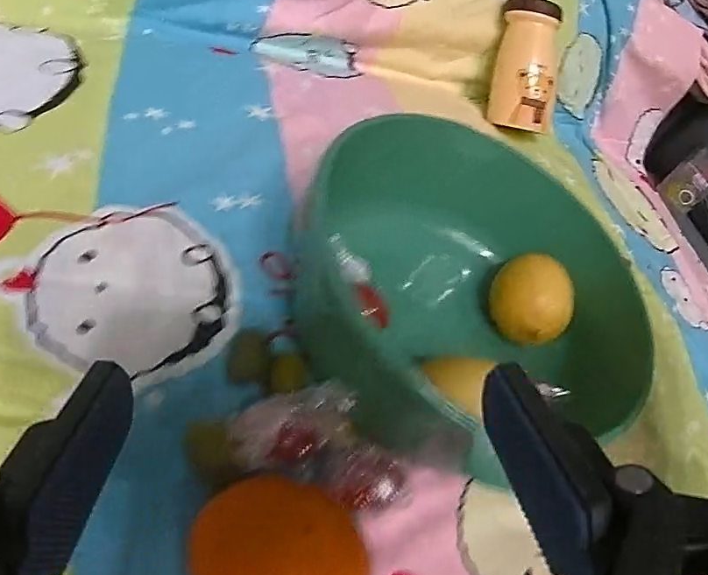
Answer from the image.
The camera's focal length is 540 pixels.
| farther of the yellow bear bottle located at [527, 77] and the green bowl located at [427, 208] | The yellow bear bottle |
| distance camera to the lemon located at [532, 300] | 30.6 centimeters |
| the yellow bear bottle located at [527, 77] ↔ the spot at pixel [414, 460] distance | 40.5 centimeters |
| the spot at pixel [414, 460] observed depth | 23.1 centimeters |
| camera-to-spot at pixel [338, 544] distance | 16.7 centimeters |
